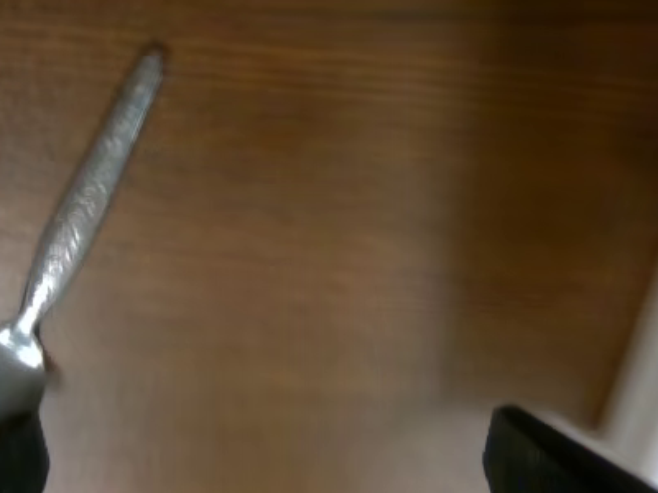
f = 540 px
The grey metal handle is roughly 10 mm across.
